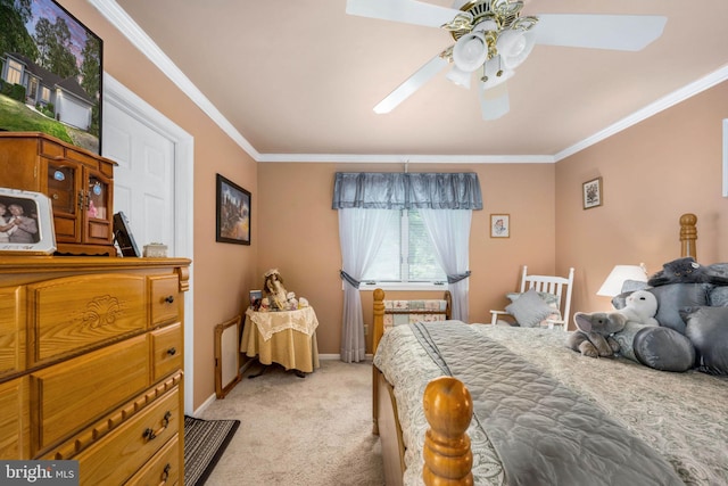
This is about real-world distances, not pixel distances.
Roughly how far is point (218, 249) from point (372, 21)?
2236 mm

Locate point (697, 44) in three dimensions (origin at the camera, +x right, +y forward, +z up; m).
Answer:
(1.98, 1.87, 1.18)

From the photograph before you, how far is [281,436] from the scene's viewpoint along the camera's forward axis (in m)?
2.27

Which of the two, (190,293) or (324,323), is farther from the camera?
(324,323)

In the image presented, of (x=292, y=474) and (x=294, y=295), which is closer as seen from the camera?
(x=292, y=474)

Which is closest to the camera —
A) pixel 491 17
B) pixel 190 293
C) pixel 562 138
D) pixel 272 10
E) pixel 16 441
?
pixel 16 441

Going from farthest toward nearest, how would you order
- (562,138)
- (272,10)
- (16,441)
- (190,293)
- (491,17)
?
(562,138)
(190,293)
(272,10)
(491,17)
(16,441)

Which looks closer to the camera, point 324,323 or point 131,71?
point 131,71

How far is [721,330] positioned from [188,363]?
3.20 m

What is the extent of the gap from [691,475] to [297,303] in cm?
307

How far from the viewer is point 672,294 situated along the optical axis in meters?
1.76

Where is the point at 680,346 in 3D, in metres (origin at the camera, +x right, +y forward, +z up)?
(1.45, 1.45, -0.47)

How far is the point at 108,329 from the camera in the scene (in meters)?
0.99

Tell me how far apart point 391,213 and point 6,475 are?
363cm

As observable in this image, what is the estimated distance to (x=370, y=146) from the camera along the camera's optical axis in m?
3.64

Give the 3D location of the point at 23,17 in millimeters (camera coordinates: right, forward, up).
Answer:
(-1260, 1167, 833)

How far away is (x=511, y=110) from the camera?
8.99 feet

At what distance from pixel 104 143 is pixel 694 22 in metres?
3.28

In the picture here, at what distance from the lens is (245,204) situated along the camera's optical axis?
353cm

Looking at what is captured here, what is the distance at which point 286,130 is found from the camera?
3.17 metres

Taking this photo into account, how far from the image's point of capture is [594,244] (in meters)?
3.35

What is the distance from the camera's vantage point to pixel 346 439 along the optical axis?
7.30 ft

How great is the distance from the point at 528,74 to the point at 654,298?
63.4 inches
